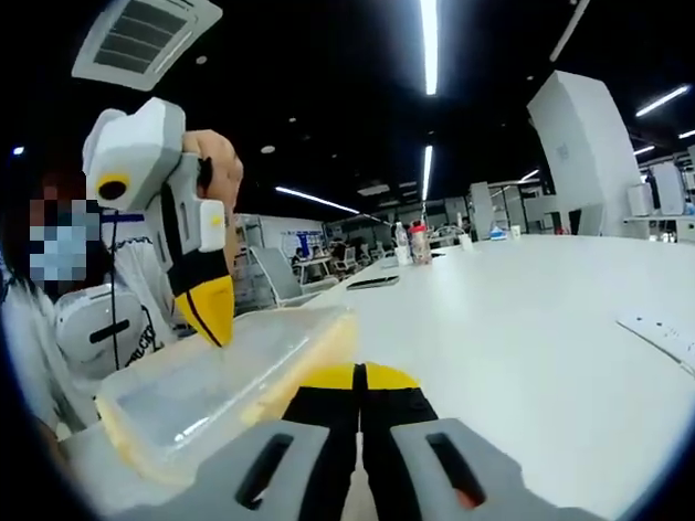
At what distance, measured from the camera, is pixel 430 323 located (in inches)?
12.05

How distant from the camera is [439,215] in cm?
515.6

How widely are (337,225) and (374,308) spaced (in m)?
5.010

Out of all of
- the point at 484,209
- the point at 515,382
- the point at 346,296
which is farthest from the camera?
the point at 484,209

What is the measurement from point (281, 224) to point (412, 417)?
529.4cm

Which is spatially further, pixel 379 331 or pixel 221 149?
pixel 379 331

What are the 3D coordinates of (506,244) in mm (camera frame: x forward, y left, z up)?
(958, -786, 83)

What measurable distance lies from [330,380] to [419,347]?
18.7 centimetres

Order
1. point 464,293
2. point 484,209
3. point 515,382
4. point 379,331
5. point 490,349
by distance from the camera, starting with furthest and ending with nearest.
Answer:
point 484,209 > point 464,293 > point 379,331 > point 490,349 > point 515,382

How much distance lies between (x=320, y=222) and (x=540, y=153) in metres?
4.835

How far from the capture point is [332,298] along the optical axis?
0.633 metres

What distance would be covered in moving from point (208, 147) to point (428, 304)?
0.399 metres

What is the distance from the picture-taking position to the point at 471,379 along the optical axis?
158mm

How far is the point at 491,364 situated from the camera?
0.547ft

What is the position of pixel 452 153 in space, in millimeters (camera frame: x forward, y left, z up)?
(4228, -2211, 2290)

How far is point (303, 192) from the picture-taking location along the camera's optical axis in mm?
4872

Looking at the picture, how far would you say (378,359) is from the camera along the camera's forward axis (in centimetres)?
24.1

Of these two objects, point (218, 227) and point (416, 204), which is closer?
point (218, 227)

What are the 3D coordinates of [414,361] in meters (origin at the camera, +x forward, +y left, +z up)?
(0.217, -0.069, -0.104)

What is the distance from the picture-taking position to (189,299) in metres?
0.127

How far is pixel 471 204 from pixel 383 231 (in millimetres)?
2262

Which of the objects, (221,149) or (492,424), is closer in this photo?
(492,424)

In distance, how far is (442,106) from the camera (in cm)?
267.9
